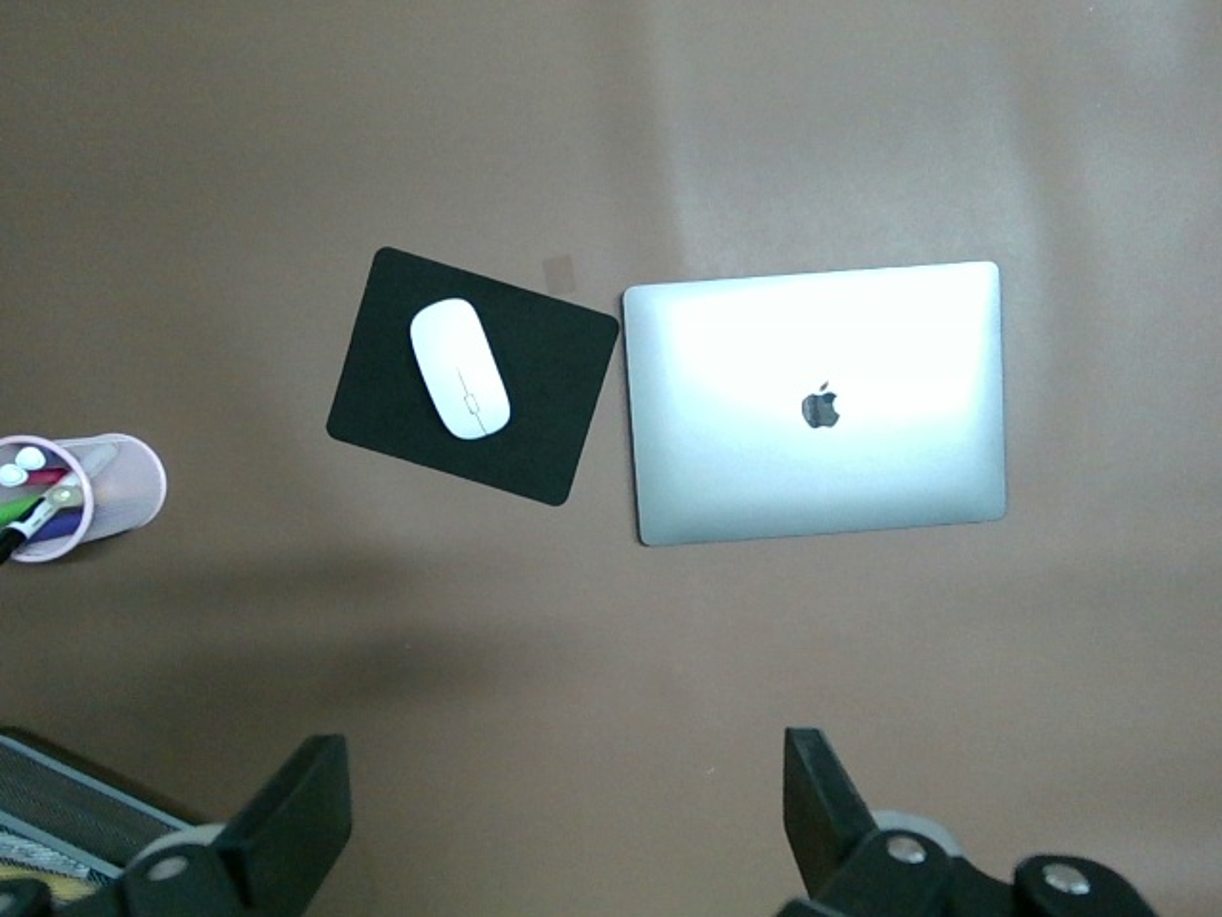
<question>Find the true width of the silver-grey laptop.</question>
<answer>around 21.1 cm</answer>
<question>In the real world, how wide is the white mouse?</question>
<answer>around 5.5 cm</answer>
<question>What is the length of the silver-grey laptop at its widest or tallest, whichever is longer?</question>
<answer>around 30.1 cm</answer>
<question>How big is the white mouse along its longest side?</question>
<answer>around 11.0 cm</answer>
<question>How far is it from the white mouse @ (x=451, y=348) over to the silver-grey laptop @ (x=804, y=402)?</question>
<answer>around 28.6 cm</answer>
